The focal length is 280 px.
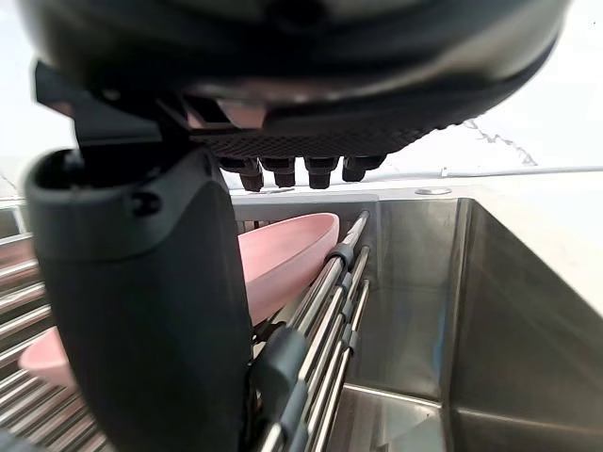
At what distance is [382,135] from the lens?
6.7 cm

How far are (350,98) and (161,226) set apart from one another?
41 millimetres

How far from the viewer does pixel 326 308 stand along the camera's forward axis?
0.125 m

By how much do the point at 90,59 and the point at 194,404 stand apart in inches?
2.70

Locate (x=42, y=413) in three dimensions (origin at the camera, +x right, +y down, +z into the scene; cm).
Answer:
(-19.3, 13.5, 20.5)

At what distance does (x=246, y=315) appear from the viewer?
7.1cm

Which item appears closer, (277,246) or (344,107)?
(344,107)

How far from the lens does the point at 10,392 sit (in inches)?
7.59

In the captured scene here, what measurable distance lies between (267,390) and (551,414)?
11.8 centimetres

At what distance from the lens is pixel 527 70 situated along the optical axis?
0.176 ft

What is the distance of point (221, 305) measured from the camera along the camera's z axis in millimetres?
62

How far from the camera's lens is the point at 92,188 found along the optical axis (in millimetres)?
46

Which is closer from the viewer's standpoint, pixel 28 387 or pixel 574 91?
pixel 28 387

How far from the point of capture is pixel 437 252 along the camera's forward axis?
24.6 centimetres

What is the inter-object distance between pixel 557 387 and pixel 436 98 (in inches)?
4.89

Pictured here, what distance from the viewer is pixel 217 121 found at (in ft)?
0.198

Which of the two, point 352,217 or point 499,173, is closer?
point 352,217

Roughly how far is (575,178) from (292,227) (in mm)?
297

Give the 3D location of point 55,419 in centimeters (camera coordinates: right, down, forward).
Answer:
(-18.8, 14.2, 21.0)

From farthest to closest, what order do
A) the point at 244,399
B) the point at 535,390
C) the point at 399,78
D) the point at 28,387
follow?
the point at 28,387 > the point at 535,390 > the point at 244,399 > the point at 399,78

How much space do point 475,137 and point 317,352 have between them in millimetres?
325

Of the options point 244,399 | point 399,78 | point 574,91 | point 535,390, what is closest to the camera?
point 399,78

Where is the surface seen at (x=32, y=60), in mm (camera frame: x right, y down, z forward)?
(-487, -304, 497)
